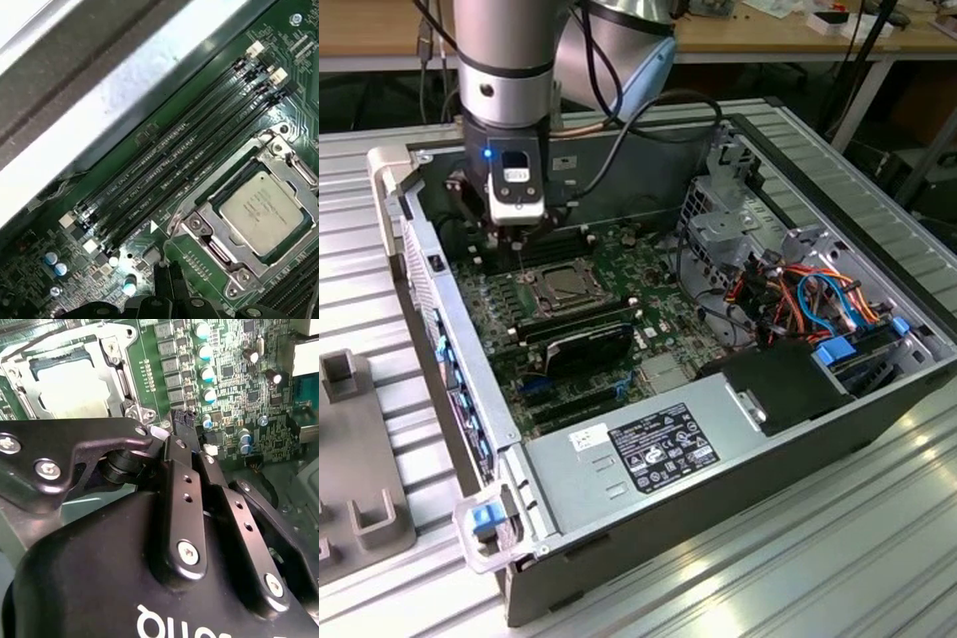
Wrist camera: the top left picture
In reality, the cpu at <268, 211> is 4.3 cm wide.
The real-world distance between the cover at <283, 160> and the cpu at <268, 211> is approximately 3.3 cm.
